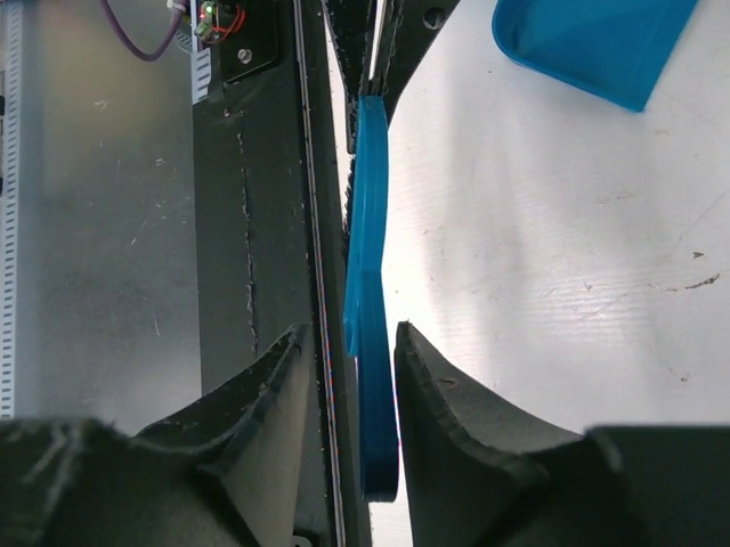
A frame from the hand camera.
How much distance separates the camera from the point at (x=80, y=359)? (in cm) Number only.
Answer: 54.6
For this image, determine the depth of the point at (x=497, y=49). (in cm) Number only.
Answer: 35.3
depth of the point at (x=315, y=471)
(in cm) Number only.
Answer: 38.8
Estimate the camera's range to the point at (x=640, y=116). (in cm) Number only.
Answer: 30.6
If I'm looking through this camera, how far away is the point at (x=181, y=253)? (in cm) Number only.
Answer: 48.3
Report the depth value at the point at (x=45, y=106). (in cm) Number only.
Answer: 63.4
Quick one: depth of the point at (x=722, y=343)? (in cm) Number only.
Answer: 27.5
Straight-line distance, the point at (x=640, y=116) to the point at (x=45, y=106)? (in cm) Number only.
Answer: 69.3
